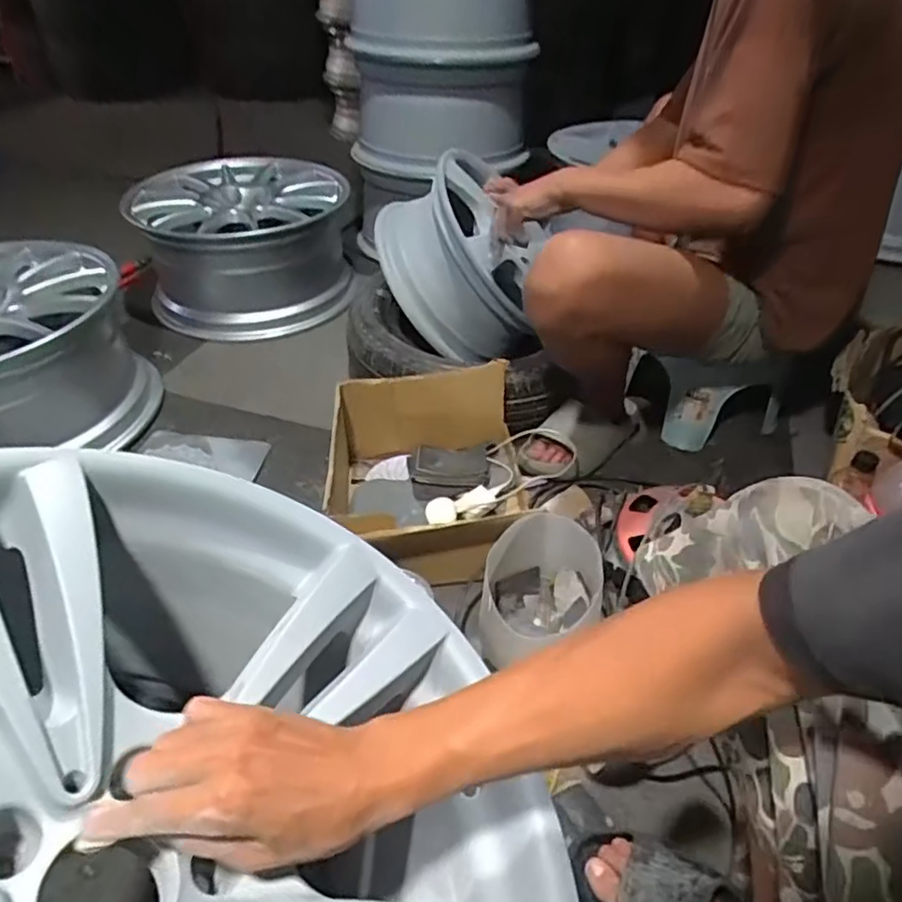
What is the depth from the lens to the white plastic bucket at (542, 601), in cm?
79.3
